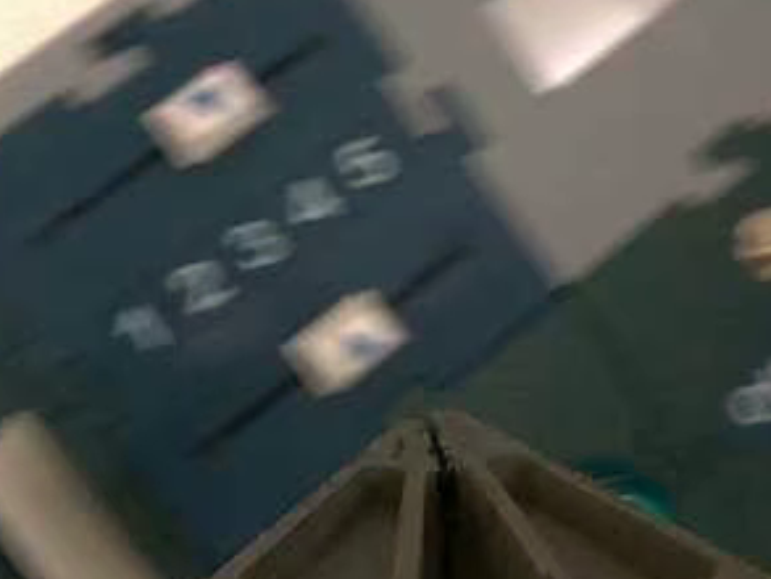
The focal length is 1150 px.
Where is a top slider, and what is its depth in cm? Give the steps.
Location: (206, 109)
Opposite edges: (160, 148), (257, 79)
Apparent size = sqrt((257 - 160)**2 + (148 - 79)**2) = 119 px
Physical size ~ 2.5 cm
Distance from the camera = focal length * physical size / apparent size = 1150 * 2.5 / 119 = 24.2 cm
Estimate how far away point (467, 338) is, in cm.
25.0
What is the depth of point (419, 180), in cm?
25.0
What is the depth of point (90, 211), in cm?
23.6
